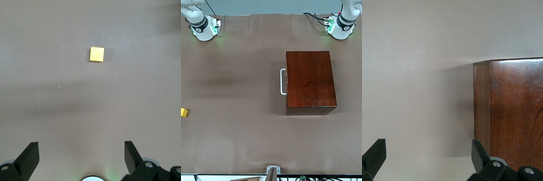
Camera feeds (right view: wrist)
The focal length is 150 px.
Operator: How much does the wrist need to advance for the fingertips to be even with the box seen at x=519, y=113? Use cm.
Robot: 23.2 cm.
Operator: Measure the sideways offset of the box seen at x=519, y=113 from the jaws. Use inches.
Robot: Right 9.2 in.
